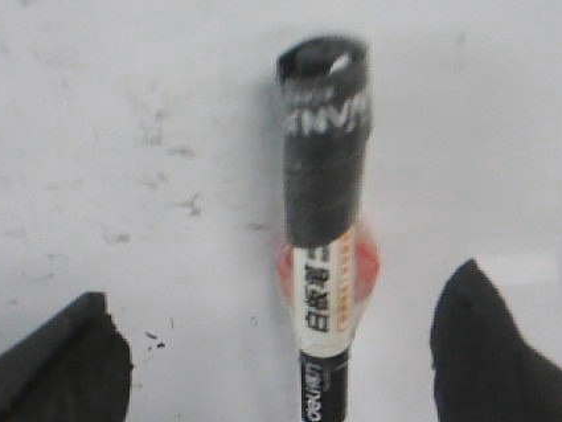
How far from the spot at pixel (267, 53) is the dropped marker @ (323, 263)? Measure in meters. 0.054m
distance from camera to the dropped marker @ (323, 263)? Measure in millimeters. 163mm
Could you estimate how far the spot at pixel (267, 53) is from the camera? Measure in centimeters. 16.0cm
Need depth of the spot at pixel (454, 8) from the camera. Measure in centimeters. 15.5cm
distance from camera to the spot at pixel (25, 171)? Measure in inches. 7.0in
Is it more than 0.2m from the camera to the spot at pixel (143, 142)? No
